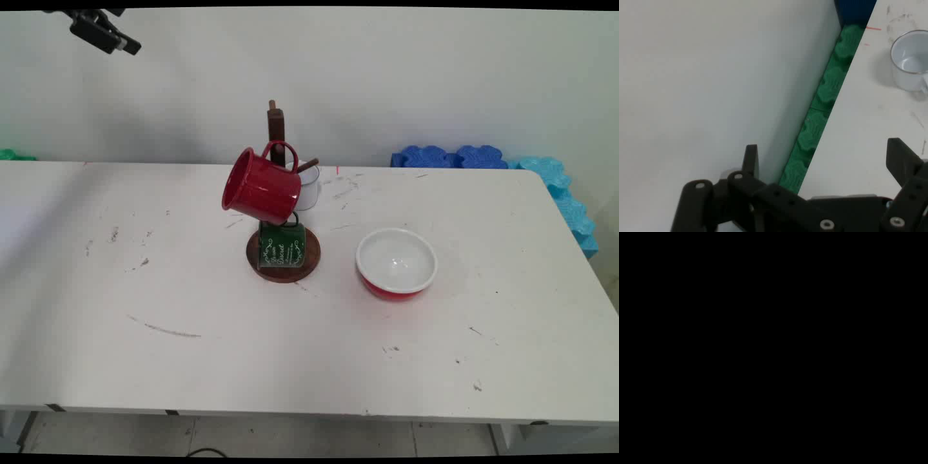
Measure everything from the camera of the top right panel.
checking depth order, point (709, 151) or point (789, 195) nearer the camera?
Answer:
point (789, 195)
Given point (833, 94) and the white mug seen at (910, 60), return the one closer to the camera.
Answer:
white mug seen at (910, 60)
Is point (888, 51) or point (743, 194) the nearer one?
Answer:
point (743, 194)
